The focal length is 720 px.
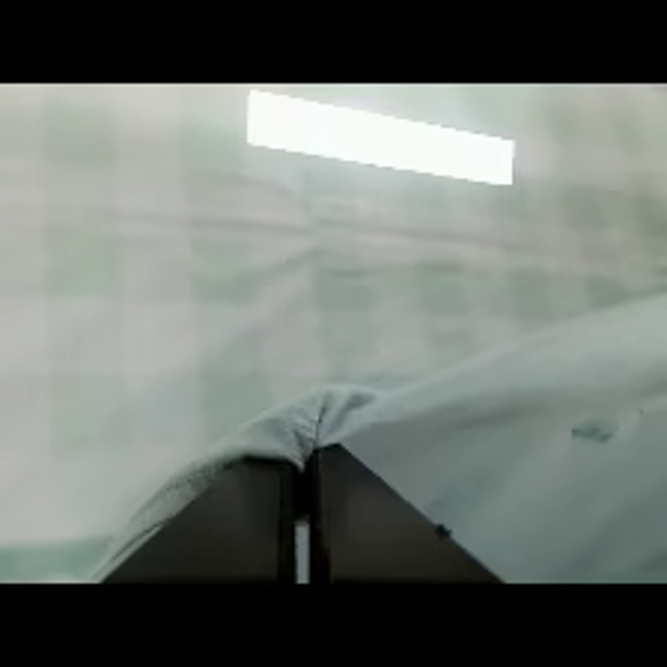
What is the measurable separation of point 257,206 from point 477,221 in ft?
0.550

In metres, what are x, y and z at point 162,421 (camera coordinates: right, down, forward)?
(-0.076, 0.039, 0.366)

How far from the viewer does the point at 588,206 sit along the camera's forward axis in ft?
1.841

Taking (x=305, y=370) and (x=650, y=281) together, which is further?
(x=650, y=281)

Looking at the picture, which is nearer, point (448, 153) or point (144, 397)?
point (144, 397)

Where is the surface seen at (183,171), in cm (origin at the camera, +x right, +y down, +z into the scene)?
(-7.5, -10.2, 42.0)

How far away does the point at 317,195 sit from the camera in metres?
0.455

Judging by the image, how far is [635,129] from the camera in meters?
0.622

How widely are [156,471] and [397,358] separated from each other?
0.165 metres

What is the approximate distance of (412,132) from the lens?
508 mm

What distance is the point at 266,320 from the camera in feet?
1.348

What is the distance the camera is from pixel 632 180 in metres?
0.597

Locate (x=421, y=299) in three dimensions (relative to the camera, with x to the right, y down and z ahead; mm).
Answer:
(72, -30, 464)

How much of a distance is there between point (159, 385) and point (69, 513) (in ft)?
0.252

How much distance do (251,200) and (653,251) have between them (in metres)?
0.345

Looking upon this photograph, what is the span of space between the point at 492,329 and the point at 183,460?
0.231 meters

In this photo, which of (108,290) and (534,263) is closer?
(108,290)

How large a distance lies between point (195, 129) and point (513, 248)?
0.781ft

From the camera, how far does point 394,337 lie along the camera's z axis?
444 millimetres

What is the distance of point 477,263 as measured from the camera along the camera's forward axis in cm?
49.4

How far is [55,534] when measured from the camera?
12.88 inches
